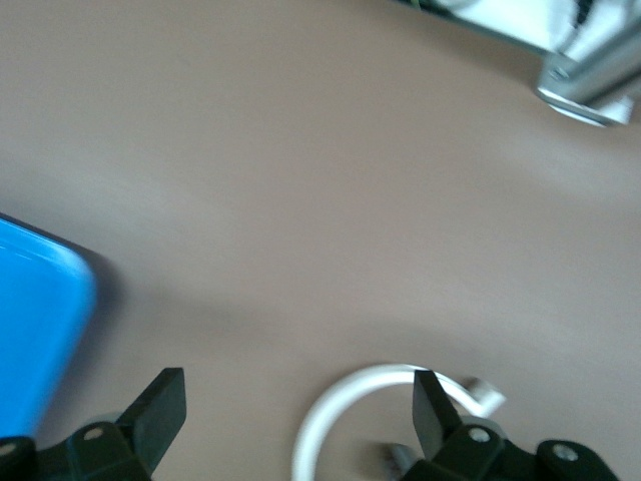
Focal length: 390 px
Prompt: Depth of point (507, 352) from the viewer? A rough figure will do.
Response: Looks like 320 mm.

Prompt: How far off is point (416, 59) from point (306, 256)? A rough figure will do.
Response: Looks like 195 mm.

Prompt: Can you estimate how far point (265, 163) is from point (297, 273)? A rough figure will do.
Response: About 94 mm.

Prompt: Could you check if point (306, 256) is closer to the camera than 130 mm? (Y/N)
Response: N

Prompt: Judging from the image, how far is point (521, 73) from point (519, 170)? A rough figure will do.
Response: Approximately 88 mm.

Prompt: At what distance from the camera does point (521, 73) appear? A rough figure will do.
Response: Depth: 340 mm.

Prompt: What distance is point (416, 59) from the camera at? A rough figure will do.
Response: Depth: 336 mm.

